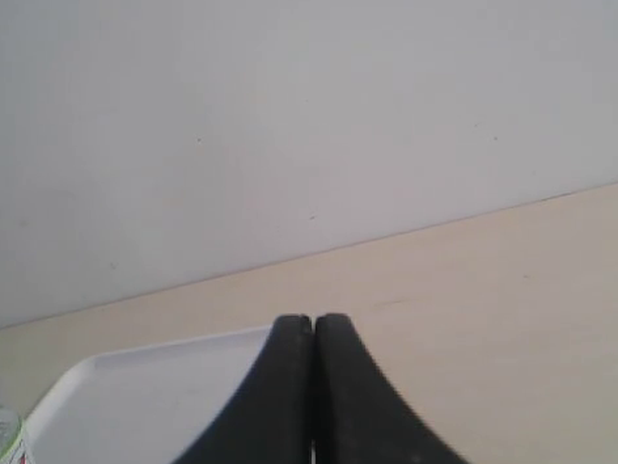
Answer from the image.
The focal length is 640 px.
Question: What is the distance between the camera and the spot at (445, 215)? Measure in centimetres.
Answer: 68.3 centimeters

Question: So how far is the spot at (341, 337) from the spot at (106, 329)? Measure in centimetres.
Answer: 64.3 centimeters

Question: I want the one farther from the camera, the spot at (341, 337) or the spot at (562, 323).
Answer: The spot at (562, 323)

